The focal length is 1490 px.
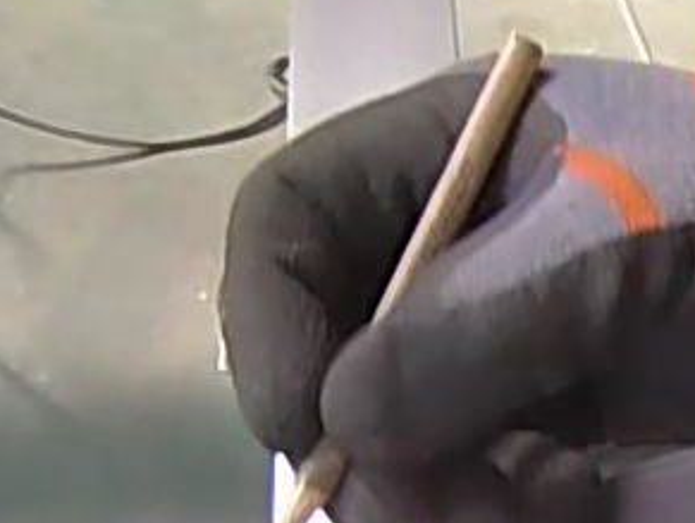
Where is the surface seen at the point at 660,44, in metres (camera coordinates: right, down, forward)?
(0.310, -0.216, 1.463)

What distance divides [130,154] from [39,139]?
8.0 centimetres

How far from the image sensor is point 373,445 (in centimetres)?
25.2

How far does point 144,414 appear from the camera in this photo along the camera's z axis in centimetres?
117.9

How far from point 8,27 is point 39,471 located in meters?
0.496

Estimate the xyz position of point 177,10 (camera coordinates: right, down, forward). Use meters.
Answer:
(-0.168, -0.250, 1.494)

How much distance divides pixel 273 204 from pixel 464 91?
0.042 metres

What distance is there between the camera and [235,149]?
1317mm

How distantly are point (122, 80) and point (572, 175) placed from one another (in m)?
1.225

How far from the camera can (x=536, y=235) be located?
0.779 ft

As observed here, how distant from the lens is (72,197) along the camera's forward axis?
132.4cm

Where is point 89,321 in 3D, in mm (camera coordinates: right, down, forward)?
(-212, 49, 1247)

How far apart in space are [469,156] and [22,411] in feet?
3.217

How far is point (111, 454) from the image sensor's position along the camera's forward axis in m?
1.156

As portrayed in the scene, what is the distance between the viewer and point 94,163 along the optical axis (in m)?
1.342

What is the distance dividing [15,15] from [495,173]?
4.154 feet

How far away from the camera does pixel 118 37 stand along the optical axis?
147.2 centimetres

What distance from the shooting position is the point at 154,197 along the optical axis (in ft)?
4.300
